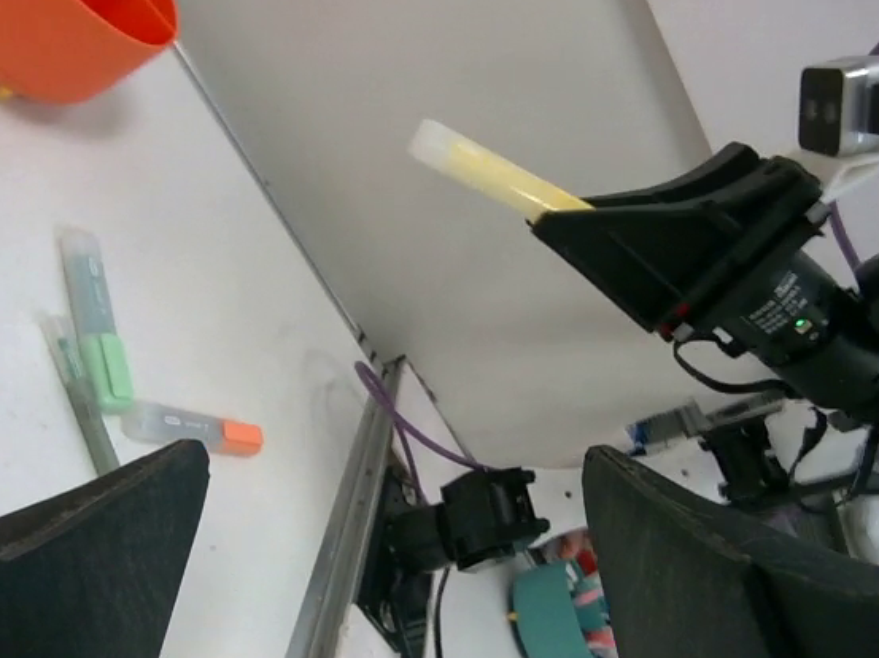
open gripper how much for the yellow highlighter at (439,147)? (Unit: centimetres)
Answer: roughly 1.9 cm
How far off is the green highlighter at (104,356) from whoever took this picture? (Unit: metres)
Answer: roughly 0.356 m
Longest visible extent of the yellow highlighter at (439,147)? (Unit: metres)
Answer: roughly 0.079 m
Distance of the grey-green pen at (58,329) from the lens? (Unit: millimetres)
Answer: roughly 350 mm
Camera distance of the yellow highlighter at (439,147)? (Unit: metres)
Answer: roughly 0.300 m
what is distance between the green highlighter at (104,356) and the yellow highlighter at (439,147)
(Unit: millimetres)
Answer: roughly 222 mm
